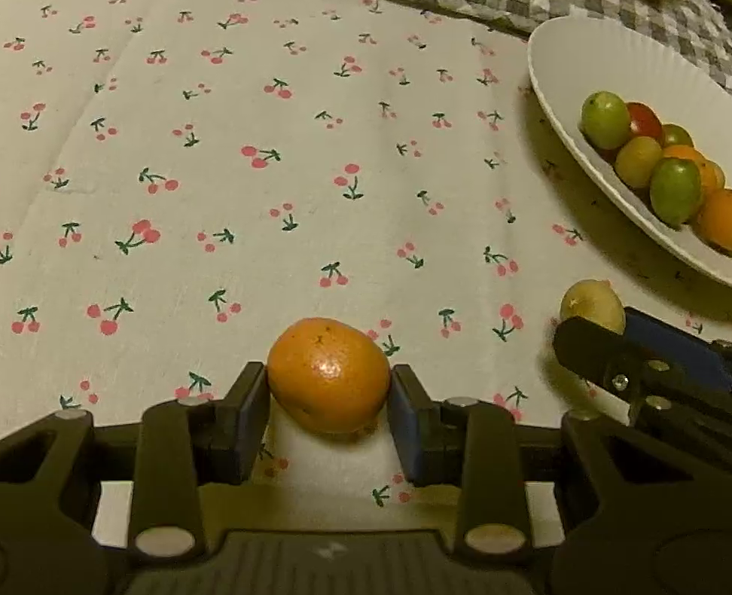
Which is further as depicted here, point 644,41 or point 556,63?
point 644,41

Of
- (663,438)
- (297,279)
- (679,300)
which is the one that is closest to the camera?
(663,438)

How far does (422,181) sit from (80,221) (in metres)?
0.15

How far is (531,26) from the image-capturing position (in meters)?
0.33

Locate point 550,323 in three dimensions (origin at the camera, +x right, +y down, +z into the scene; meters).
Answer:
(0.079, 0.012, 0.232)

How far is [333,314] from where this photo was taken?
0.686ft

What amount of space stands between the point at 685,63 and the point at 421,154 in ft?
0.77

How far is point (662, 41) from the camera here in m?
0.35

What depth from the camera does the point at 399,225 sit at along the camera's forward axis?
0.23 meters

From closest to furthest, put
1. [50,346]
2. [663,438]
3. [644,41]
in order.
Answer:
[663,438]
[50,346]
[644,41]

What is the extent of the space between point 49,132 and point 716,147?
1.306ft

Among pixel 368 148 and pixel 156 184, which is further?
pixel 368 148

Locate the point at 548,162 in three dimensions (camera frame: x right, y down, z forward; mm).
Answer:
(101, -72, 289)

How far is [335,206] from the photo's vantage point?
0.23 metres

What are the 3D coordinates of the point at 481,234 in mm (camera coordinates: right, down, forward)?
(52, -28, 247)

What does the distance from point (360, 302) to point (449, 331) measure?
0.04 meters

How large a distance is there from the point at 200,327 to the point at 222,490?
0.194 feet

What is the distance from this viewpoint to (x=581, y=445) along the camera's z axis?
0.09 metres

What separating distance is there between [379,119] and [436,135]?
0.103 feet

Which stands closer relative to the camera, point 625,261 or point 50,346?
point 50,346

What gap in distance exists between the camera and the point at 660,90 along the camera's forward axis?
32.8cm

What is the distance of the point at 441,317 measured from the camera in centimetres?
21.9

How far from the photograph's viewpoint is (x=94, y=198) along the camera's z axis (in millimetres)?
208
